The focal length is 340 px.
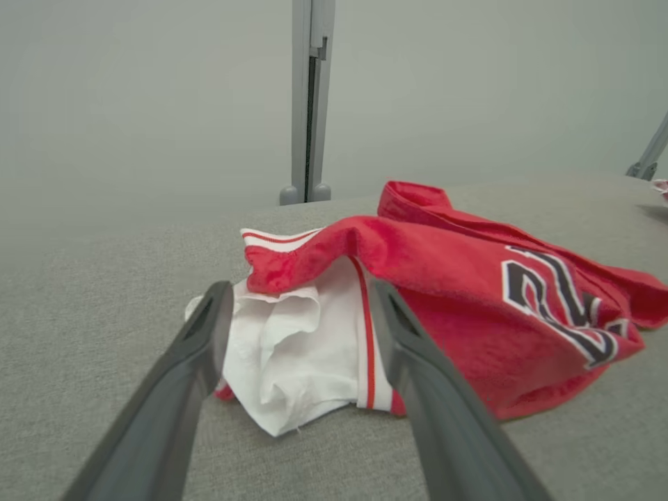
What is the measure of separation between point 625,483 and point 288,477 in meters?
0.168

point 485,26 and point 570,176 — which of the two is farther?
point 485,26

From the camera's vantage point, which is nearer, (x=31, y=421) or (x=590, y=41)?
(x=31, y=421)

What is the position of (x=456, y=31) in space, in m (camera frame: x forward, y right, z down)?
(0.648, 0.225, -0.405)

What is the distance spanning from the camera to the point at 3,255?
11.17 inches

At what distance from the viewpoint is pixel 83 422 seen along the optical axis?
161 millimetres

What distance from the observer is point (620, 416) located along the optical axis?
19.3 cm

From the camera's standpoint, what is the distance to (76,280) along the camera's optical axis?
0.842 feet

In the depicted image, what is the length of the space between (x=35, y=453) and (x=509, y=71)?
0.907 meters

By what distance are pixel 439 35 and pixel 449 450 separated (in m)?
0.745

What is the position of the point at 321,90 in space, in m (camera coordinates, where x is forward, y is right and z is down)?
(0.631, -0.023, -0.294)

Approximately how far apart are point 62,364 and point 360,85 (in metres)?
0.629

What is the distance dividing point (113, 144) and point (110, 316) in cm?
46.0

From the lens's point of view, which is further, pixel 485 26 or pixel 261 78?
pixel 485 26

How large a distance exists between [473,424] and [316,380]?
0.382 feet

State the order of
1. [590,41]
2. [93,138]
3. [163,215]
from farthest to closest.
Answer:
[590,41] > [163,215] > [93,138]

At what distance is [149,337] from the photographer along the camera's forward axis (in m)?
0.210

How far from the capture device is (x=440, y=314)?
0.169 meters

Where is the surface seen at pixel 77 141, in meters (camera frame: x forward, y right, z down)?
(0.534, -0.426, -0.183)

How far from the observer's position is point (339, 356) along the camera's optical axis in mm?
177

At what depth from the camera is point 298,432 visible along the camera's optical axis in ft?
0.554

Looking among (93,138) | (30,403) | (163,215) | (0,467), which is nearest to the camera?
(0,467)

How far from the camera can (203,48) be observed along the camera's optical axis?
1.744ft
